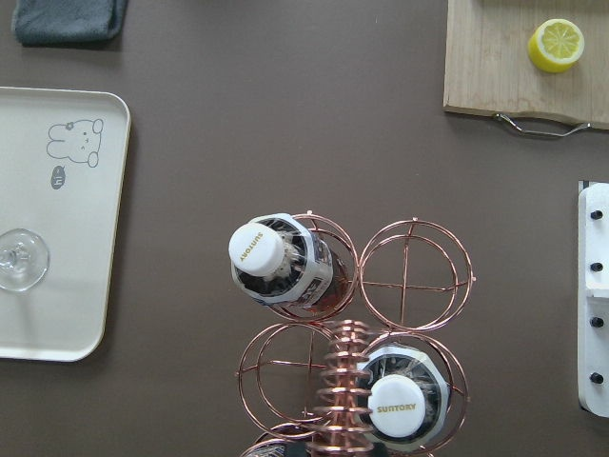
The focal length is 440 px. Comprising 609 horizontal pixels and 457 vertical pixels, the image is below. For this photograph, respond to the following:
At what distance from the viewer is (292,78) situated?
1.774 ft

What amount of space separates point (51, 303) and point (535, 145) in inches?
23.18

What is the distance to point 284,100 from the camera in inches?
21.10

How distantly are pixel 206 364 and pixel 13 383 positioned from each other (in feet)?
0.687

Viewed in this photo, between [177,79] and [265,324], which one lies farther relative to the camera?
[177,79]

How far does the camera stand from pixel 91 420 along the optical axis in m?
0.473

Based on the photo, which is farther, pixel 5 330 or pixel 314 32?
pixel 314 32

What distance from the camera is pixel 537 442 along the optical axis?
0.478 metres

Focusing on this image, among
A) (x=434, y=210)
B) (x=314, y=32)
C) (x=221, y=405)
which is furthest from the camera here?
(x=314, y=32)

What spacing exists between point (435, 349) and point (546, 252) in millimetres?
174

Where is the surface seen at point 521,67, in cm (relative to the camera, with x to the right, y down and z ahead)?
(26.1, -19.7, 53.1)

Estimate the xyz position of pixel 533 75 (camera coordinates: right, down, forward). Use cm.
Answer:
(27.4, -18.6, 53.0)

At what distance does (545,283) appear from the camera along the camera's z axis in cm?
50.6

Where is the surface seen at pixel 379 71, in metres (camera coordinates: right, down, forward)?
(0.091, -0.196, 0.544)

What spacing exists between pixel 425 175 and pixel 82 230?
0.403 meters

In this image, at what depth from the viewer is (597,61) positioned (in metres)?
0.536

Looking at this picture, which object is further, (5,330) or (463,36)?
(463,36)

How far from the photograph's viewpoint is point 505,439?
478mm

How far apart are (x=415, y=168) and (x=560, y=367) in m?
0.276

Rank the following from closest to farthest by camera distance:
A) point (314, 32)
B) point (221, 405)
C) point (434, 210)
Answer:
point (221, 405) → point (434, 210) → point (314, 32)

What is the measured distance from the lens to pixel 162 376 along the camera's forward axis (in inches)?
18.98

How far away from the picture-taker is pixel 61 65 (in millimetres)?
537

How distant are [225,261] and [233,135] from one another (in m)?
0.150
